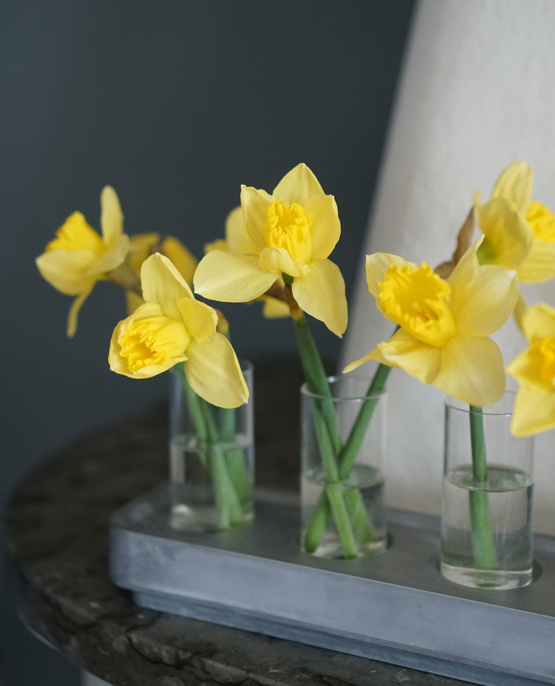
Depth of the surface at x=255, y=585 minus depth of the ruffled flower center at x=418, y=303?
A) 208 millimeters
B) 99 millimeters
C) 437 millimeters
D) 918 millimeters
B
Please tell me the depth of the surface at x=246, y=555 as seen from the camera.
A) 1027 millimeters
B) 215 millimeters
C) 610 millimeters
D) 363 millimeters
C
In this picture, how far from the camera is the green stem in water at x=479, y=496?
A) 562 millimeters
B) 2255 millimeters
C) 280 millimeters
D) 1126 millimeters
A
What's the camera's distance to the clear glass vase at x=486, y=498?
A) 563 millimeters
B) 349 millimeters
C) 906 millimeters
A
Report the point-to-point distance between the green flower stem at x=335, y=446 and the ruffled flower center at x=418, y=303.
A) 213 millimeters
B) 124 millimeters
C) 72 millimeters
D) 368 millimeters
B
